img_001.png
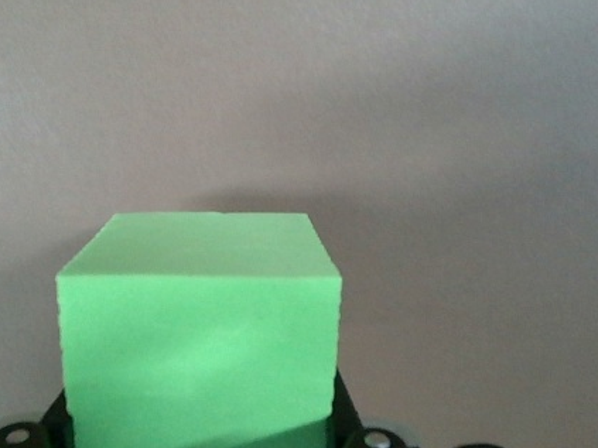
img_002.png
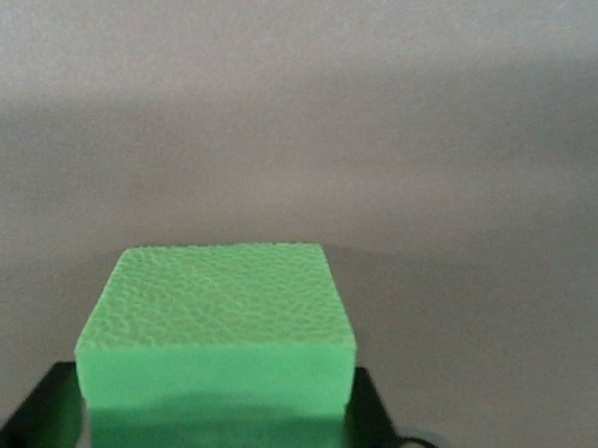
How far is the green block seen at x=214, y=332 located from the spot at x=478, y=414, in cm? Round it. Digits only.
11

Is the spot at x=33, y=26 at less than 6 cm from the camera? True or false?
False

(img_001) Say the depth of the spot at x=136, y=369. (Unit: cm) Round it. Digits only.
12

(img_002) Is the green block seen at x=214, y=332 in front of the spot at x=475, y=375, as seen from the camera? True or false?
True

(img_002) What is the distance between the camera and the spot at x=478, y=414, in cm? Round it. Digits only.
20

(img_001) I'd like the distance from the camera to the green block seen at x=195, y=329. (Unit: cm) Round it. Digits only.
11

